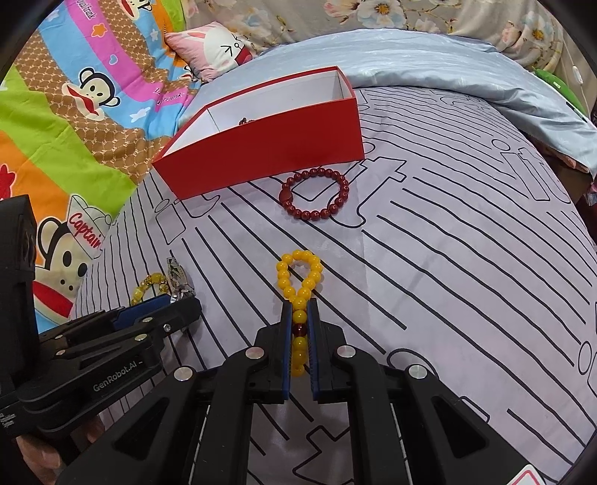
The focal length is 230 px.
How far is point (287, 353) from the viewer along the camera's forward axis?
0.267ft

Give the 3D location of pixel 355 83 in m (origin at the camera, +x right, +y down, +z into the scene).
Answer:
(0.099, -0.298, 0.322)

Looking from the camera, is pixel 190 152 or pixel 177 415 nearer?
pixel 177 415

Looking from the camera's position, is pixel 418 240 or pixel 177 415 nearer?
pixel 177 415

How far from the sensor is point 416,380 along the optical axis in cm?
5.9

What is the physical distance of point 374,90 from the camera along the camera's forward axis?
314 mm

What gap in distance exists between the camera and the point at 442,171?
0.173 meters

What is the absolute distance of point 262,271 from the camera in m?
0.169

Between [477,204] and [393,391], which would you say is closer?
[393,391]

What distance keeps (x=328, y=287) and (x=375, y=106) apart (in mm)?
278

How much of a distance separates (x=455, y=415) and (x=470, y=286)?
9.8 cm

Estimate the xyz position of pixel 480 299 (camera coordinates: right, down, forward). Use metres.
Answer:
(0.112, 0.030, 0.109)

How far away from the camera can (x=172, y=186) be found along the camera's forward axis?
0.241 meters

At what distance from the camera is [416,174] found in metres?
0.179

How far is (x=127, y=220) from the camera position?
0.289 metres

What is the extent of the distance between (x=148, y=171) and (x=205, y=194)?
34.1cm

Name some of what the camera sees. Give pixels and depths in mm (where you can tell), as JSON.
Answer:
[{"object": "orange bead bracelet", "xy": [299, 257]}, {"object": "open red box", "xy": [269, 157], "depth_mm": 210}, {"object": "light blue blanket", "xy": [448, 75]}, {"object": "dark red bead bracelet", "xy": [317, 215]}, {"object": "cartoon-print quilt", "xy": [75, 123]}]

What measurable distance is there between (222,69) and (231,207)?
3.015ft
